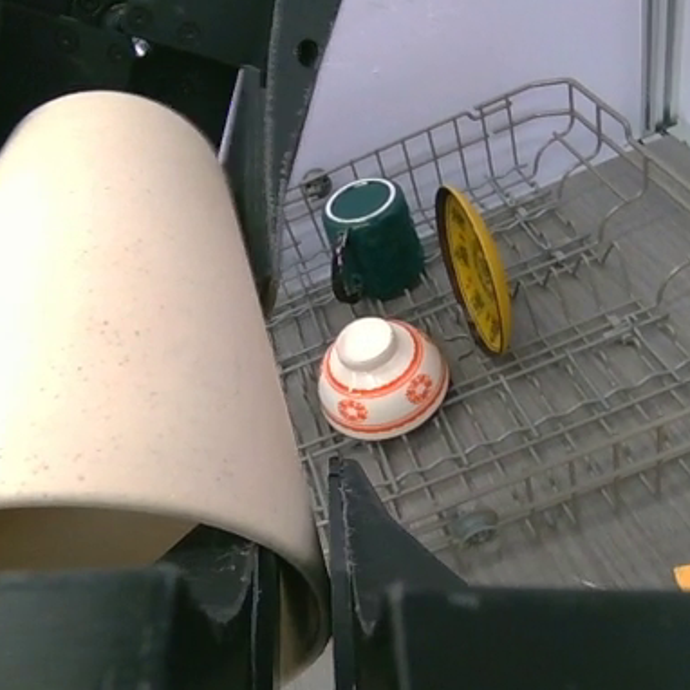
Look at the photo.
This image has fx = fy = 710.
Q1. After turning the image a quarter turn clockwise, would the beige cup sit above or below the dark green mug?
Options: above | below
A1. above

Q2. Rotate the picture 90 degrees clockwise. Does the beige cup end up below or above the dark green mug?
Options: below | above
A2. above

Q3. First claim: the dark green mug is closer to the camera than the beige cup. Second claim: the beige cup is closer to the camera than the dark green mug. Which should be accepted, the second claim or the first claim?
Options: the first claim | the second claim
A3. the second claim

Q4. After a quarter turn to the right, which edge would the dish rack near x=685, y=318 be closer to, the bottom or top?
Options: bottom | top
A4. bottom

